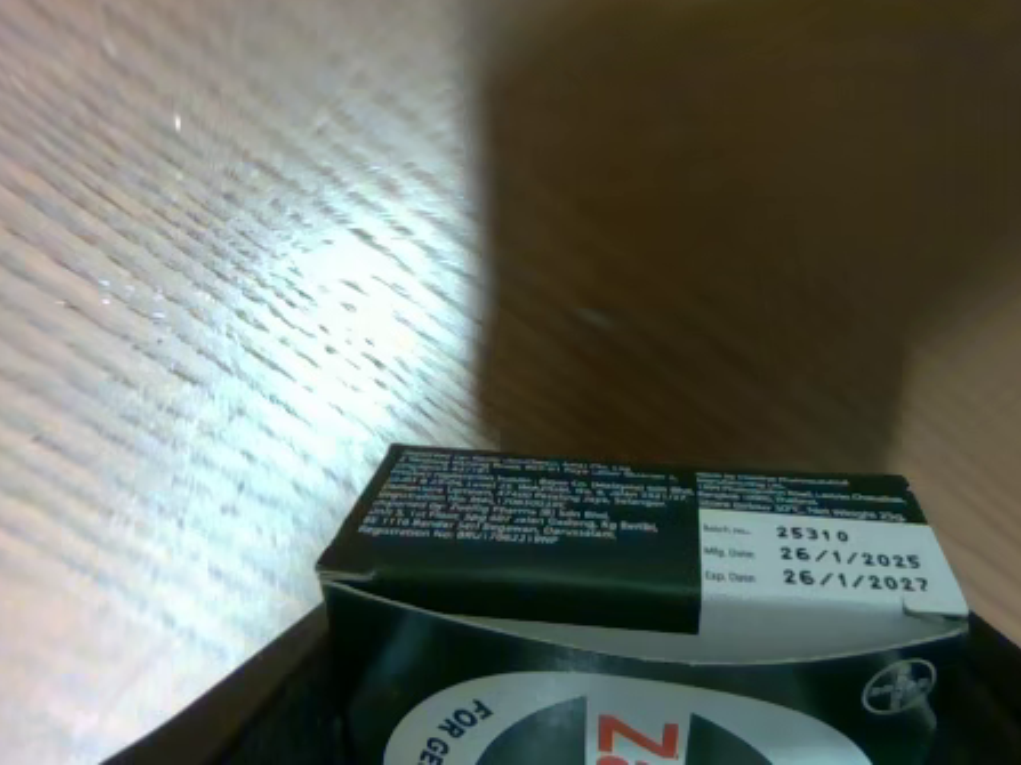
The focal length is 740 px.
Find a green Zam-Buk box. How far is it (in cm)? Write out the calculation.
Pixel: (597, 613)
Edges: (327, 605), (965, 605)
Apparent size = 965 - 327 = 638 px
Real size ≈ 6.0 cm
Depth = focal length × real size / apparent size = 740 × 6.0 / 638 = 7.0 cm
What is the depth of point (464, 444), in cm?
12.7
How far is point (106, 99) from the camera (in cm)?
10.3
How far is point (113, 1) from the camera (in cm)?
9.8
